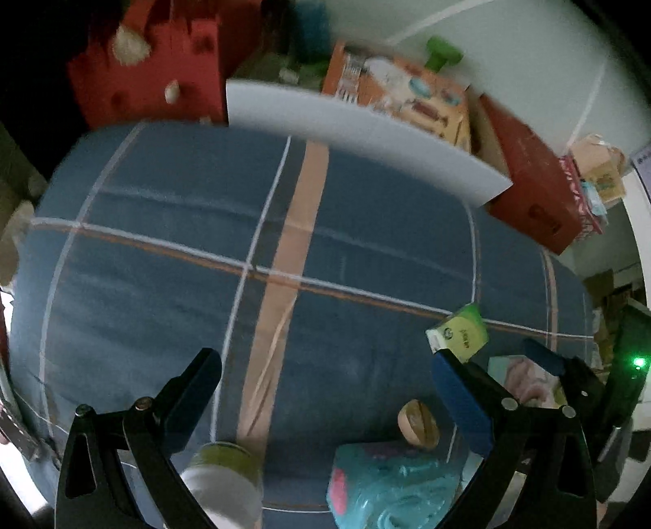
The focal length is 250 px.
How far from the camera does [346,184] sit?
9.46 inches

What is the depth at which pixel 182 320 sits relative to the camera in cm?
17.3

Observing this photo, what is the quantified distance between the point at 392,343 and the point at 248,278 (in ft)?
0.444

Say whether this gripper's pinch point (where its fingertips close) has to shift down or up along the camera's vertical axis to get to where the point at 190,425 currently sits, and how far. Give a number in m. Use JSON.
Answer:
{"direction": "down", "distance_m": 0.018}

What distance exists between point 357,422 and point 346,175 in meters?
0.238

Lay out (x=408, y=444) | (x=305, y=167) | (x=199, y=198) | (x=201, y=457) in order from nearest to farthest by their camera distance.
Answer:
1. (x=201, y=457)
2. (x=408, y=444)
3. (x=199, y=198)
4. (x=305, y=167)

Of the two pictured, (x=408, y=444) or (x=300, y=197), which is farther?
(x=300, y=197)

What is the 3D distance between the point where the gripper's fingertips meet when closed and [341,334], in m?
0.074

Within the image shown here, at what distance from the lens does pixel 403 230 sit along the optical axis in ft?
0.797

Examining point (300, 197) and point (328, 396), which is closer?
point (328, 396)

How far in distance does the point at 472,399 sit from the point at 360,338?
0.139m

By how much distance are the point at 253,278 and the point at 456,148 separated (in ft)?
0.926

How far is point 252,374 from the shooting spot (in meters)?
0.179

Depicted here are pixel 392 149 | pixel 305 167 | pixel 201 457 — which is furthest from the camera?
pixel 392 149

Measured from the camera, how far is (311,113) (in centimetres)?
23.9

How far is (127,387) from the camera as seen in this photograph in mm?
146

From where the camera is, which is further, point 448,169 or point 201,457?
point 448,169

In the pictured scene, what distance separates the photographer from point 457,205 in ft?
0.906

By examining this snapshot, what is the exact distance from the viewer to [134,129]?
20.0 cm

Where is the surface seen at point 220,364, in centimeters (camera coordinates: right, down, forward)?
(-4.7, 3.8, 10.2)

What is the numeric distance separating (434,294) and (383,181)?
0.432 feet

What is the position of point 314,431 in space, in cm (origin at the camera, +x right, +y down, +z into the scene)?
(-0.8, 12.6, 17.9)

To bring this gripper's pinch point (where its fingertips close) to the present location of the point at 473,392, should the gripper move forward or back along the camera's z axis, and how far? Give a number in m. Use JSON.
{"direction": "back", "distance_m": 0.059}

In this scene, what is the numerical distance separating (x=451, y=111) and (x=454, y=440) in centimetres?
44.8

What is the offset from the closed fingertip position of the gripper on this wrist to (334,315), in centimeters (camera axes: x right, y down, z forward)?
(0.9, -0.5, 7.5)

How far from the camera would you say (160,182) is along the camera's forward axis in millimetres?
193

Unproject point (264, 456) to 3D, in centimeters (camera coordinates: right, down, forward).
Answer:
(-4.9, 14.6, 16.6)
